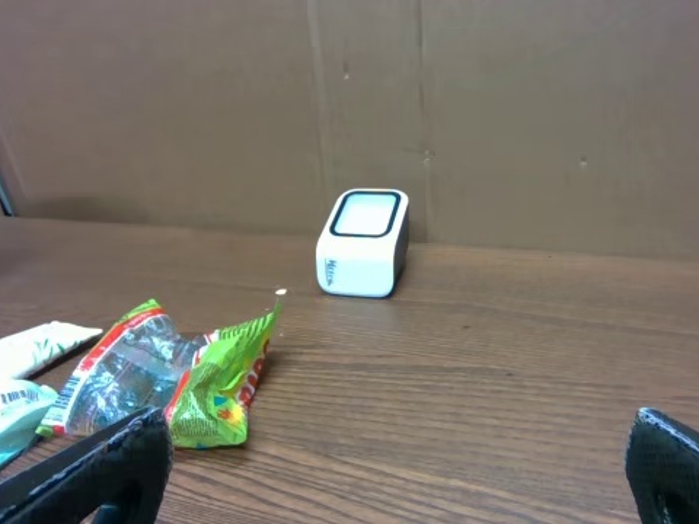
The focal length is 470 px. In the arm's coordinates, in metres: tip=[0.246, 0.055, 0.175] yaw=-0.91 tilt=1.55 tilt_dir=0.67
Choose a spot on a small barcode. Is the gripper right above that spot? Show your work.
Small barcode: at (24, 393)
Going straight down, the gripper lands: below the picture
Gap right in the picture ≈ -0.288 m
Gap up in the picture ≈ 0.197 m
Picture right, in the arm's axes = (cos(yaw), sin(yaw)) = (cos(-0.91), sin(-0.91)) = (0.614, -0.790)
Picture up, in the arm's axes = (-sin(yaw), cos(yaw)) = (0.790, 0.614)
Move = gap right × picture right + gap up × picture up = -0.288 × (0.614, -0.790) + 0.197 × (0.790, 0.614) = (-0.021, 0.348) m
Goal = tip + move = (0.246, 0.055) + (-0.021, 0.348) = (0.225, 0.403) m
Length of the move = √((-0.021)² + 0.348²) = 0.349 m
Lined up (within 0.02 m)? 0.349 ≥ 0.02, so no
